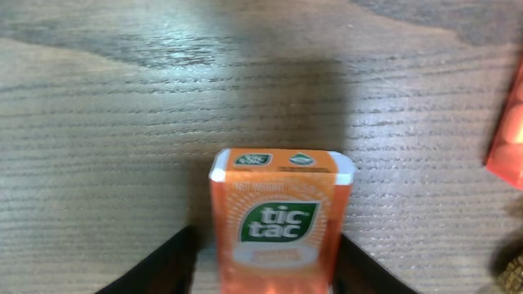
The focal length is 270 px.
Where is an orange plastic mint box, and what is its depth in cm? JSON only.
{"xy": [280, 188], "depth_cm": 6.7}
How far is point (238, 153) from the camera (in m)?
0.078
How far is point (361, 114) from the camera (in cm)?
7.7
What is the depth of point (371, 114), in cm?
7.7
